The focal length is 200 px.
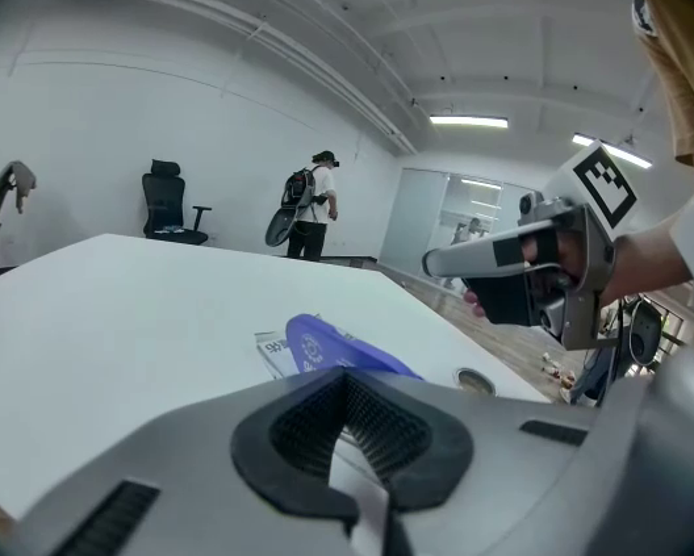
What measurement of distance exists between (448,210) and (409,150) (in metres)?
1.565

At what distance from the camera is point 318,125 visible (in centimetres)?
249.7

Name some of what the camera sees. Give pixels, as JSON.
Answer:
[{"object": "blue lid", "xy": [331, 345]}]

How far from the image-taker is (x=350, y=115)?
2785 millimetres

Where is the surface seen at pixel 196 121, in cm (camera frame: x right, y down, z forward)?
(-157.4, -163.8, 142.7)

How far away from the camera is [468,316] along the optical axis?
274.2 cm

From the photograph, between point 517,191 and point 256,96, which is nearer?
point 256,96

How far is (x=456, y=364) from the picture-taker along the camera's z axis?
0.853ft

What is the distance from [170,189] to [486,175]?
189.87 inches

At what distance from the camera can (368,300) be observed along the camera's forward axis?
43.1 cm

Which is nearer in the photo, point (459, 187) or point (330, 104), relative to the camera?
point (330, 104)

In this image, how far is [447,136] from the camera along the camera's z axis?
11.072 ft

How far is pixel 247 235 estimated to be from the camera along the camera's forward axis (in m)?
2.472

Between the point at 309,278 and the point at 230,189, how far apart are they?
90.91 inches

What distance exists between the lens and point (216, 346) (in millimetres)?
188

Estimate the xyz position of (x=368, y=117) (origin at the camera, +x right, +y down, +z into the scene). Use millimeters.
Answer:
(365, -2622, 2697)

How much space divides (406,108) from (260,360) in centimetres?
427.9

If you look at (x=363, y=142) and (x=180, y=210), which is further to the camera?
(x=363, y=142)
